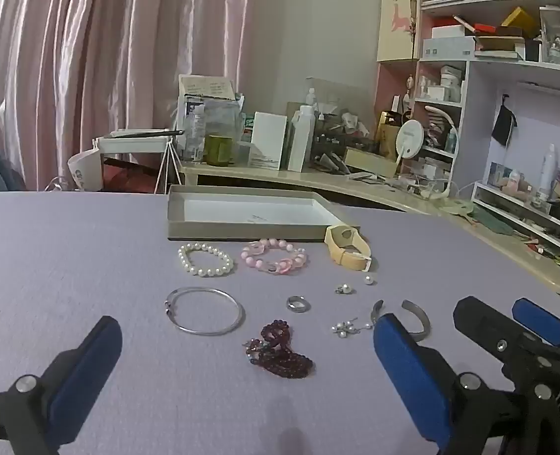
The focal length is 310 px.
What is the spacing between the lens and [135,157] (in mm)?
1081

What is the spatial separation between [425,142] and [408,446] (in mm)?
1182

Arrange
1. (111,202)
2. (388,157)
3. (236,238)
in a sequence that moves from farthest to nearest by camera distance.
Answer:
1. (388,157)
2. (111,202)
3. (236,238)

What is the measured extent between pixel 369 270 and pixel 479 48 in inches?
40.29

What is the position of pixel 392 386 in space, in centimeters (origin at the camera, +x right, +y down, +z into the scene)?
(9.4, 12.7, 21.1)

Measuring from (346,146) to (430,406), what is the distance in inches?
50.52

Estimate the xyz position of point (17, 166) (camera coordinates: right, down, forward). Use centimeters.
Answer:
(-107.2, -26.5, 89.0)

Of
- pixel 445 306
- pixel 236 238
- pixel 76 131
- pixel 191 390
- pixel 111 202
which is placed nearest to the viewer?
pixel 191 390

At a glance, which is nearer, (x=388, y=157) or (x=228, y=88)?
(x=228, y=88)

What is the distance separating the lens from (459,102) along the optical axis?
96.0 cm

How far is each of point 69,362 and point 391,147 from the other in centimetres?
137.3

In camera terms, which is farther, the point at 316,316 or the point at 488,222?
the point at 488,222

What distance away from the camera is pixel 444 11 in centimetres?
90.9

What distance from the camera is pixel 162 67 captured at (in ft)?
3.355

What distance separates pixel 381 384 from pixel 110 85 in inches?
49.92

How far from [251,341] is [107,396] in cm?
12.1

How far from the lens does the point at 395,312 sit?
1.023 ft

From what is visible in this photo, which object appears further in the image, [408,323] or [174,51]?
[174,51]

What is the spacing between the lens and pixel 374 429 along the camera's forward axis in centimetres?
17.2

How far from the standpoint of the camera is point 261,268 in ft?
1.158

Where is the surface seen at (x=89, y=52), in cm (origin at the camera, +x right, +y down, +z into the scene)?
(-69.5, -67.4, 84.2)

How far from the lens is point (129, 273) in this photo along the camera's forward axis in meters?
0.299

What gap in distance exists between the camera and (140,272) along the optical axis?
1.002 ft
